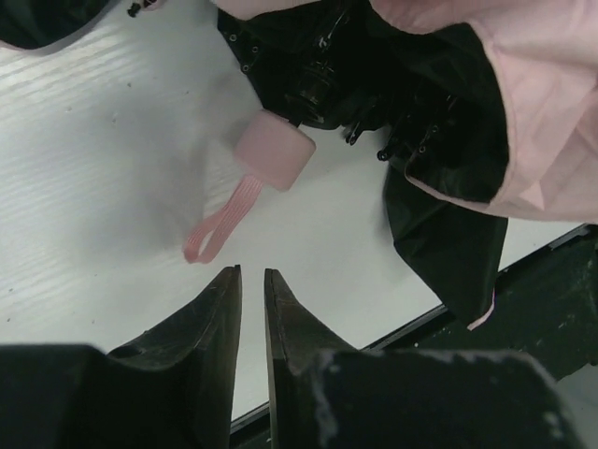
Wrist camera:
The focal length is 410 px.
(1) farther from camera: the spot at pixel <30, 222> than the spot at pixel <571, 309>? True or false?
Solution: false
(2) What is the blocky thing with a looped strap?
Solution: It is the handle of what looks like a folding umbrella.
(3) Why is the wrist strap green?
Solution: It's not green; it's pink.
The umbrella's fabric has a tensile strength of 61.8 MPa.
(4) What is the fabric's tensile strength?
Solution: The fabric's tensile strength is 61.8 MPa.
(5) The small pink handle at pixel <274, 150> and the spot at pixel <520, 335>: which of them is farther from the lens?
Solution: the spot at pixel <520, 335>
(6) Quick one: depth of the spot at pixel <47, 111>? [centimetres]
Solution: about 16.8 centimetres
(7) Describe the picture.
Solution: A gripper's dark jaws point toward a loosely folded pink and black umbrella with a pink handle and wrist strap, lying on a pale surface.
